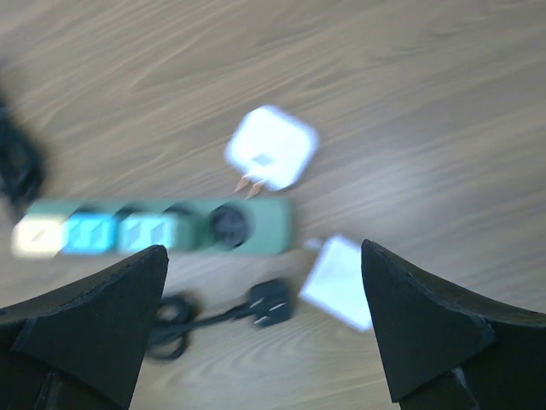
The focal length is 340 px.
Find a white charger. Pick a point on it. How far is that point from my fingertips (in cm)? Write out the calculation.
Where the fingertips would meet: pixel (262, 251), depth ≈ 14.9 cm
White charger: pixel (271, 147), depth ≈ 28.5 cm
Forward = object depth − fingertip depth = 28.5 − 14.9 = 13.6 cm
Right of the fingertips ≈ 0.3 cm
Down from the fingertips ≈ -7.0 cm
Total distance = √(forward² + right² + down²) = √(13.6² + 0.3² + (-7.0)²) = 15.3 cm
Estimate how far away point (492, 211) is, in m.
0.266
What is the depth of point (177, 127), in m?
0.320
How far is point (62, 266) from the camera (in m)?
0.332
